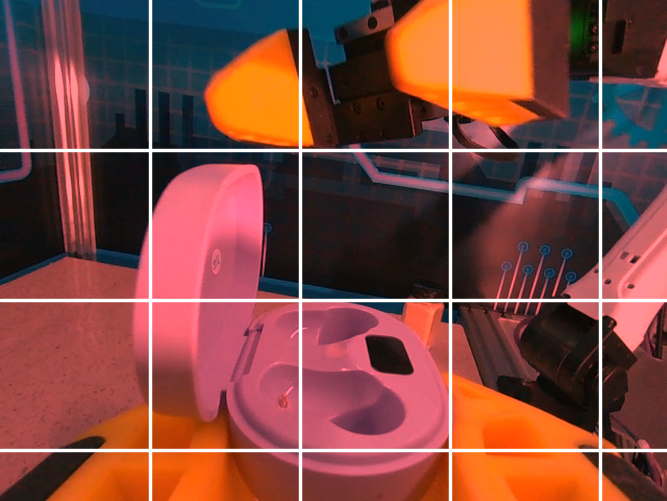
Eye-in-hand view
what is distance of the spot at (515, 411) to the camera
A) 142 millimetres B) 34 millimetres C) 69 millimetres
C
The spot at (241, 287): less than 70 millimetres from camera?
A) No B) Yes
A
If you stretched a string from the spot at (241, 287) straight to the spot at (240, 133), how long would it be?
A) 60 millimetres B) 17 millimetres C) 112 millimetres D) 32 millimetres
C
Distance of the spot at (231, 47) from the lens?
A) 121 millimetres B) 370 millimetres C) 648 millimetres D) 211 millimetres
C
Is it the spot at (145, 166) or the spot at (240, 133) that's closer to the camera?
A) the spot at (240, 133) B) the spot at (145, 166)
A
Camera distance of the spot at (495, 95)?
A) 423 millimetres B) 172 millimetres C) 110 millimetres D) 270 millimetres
C
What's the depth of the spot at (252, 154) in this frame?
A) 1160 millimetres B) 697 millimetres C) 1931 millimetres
B
